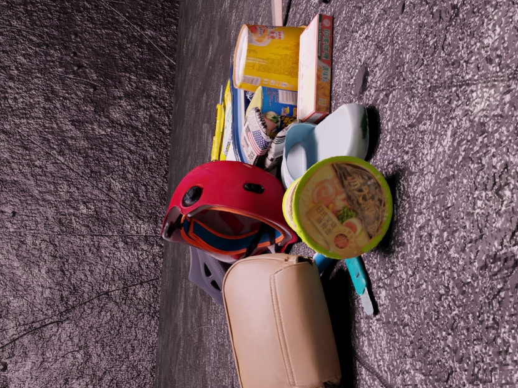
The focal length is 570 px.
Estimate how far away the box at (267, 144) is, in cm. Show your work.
Edges: (274, 112), (254, 165)
Actual size across the line of sight ≈ 9.2 cm
Apparent size = √((274 − 254)² + (165 − 112)²) = 57 px
Depth = focal length × actual size ÷ apparent size = 570 × 9.2 ÷ 57 = 92.0 cm
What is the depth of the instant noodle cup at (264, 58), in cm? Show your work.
Edges: (232, 59), (298, 59)
Actual size across the line of sight ≈ 11.4 cm
Apparent size = 298 − 232 = 66 px
Depth = focal length × actual size ÷ apparent size = 570 × 11.4 ÷ 66 = 98.5 cm
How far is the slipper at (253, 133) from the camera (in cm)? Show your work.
Edges: (231, 67), (237, 160)
Actual size across the line of sight ≈ 17.4 cm
Apparent size = √((237 − 231)² + (160 − 67)²) = 93 px
Depth = focal length × actual size ÷ apparent size = 570 × 17.4 ÷ 93 = 106.6 cm
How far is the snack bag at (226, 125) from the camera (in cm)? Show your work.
Edges: (228, 79), (225, 159)
Actual size across the line of sight ≈ 17.8 cm
Apparent size = √((228 − 225)² + (159 − 79)²) = 80 px
Depth = focal length × actual size ÷ apparent size = 570 × 17.8 ÷ 80 = 126.8 cm
